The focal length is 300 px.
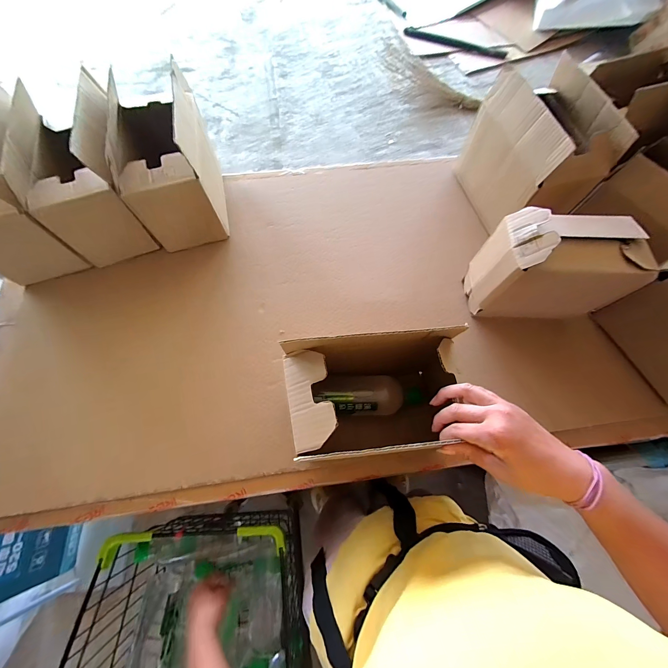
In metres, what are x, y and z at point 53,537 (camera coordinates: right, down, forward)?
(-0.879, 0.636, 0.925)

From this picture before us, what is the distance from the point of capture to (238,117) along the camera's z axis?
1.863 meters

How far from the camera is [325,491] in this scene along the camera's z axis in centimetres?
110.4

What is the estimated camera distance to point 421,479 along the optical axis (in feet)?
3.718

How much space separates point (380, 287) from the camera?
60.2 centimetres

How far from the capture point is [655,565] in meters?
0.244

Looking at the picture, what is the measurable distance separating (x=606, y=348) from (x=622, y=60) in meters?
0.574

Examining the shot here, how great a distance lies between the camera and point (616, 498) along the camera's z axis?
258 millimetres

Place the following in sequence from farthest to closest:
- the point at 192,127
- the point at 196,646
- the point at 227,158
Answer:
1. the point at 227,158
2. the point at 192,127
3. the point at 196,646

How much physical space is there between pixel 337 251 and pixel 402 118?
5.972 feet

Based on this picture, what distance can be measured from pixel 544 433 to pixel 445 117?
2290mm

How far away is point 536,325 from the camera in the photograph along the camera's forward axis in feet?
1.866

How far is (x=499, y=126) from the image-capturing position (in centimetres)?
55.5

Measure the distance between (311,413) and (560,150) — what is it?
1.833 ft

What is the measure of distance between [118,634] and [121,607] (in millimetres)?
44

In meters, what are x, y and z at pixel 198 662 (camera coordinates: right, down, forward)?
(-0.170, 0.412, 0.370)

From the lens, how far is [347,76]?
80.19 inches

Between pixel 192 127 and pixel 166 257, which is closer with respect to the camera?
pixel 192 127

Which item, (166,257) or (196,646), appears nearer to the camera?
(196,646)

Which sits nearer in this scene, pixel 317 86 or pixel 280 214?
pixel 280 214

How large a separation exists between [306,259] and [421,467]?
45.8 centimetres

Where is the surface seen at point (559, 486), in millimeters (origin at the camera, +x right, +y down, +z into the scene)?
(195, 132, 255)

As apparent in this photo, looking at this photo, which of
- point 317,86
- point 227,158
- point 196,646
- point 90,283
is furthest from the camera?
point 317,86
